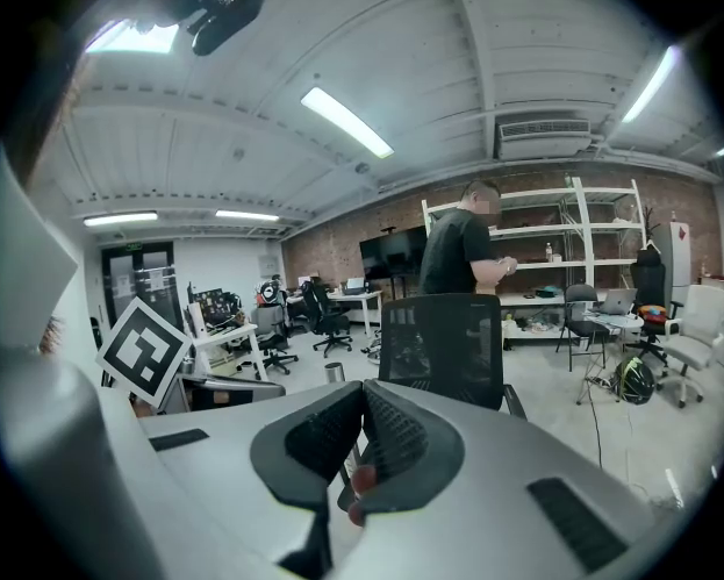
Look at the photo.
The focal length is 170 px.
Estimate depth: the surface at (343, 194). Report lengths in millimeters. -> 3768mm
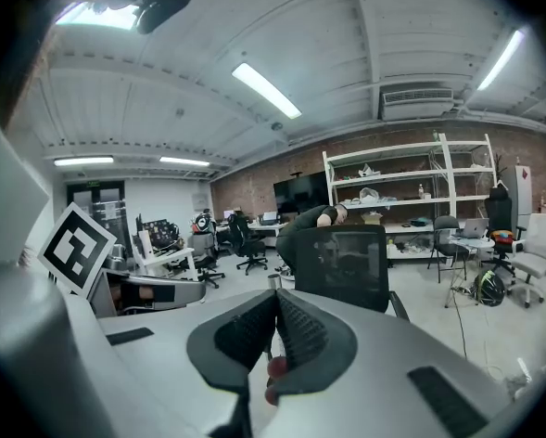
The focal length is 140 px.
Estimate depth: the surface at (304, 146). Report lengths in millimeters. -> 3251mm
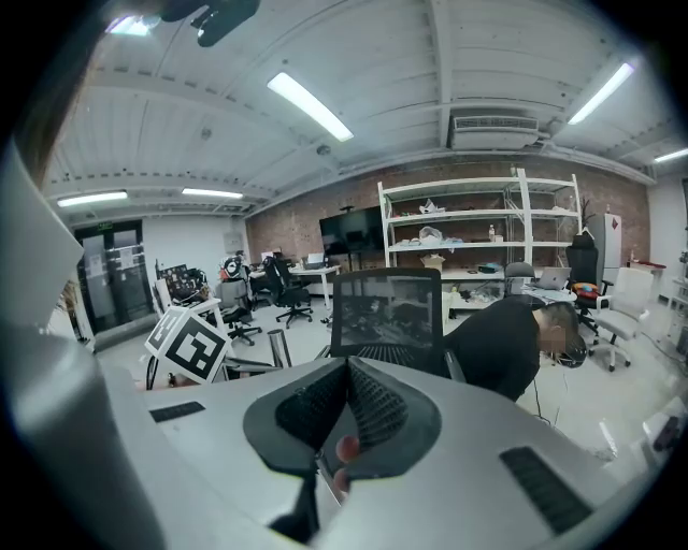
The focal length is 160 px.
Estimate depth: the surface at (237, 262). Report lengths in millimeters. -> 2091mm
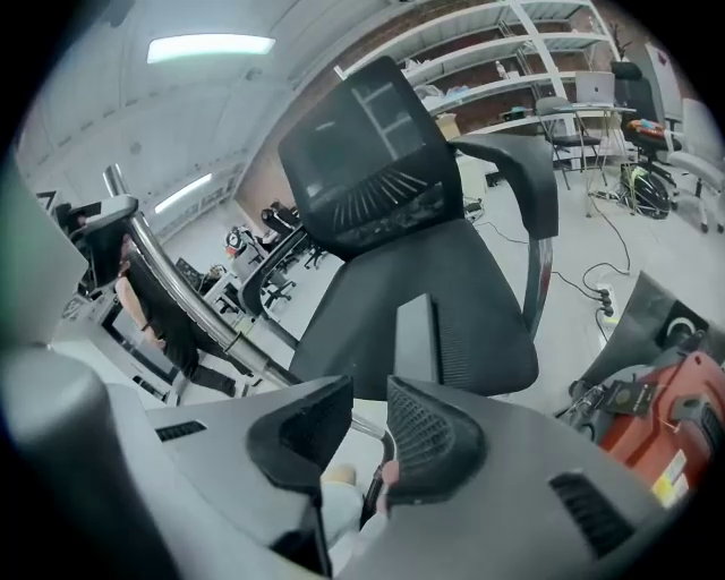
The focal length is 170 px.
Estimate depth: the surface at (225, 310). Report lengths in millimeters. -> 2285mm
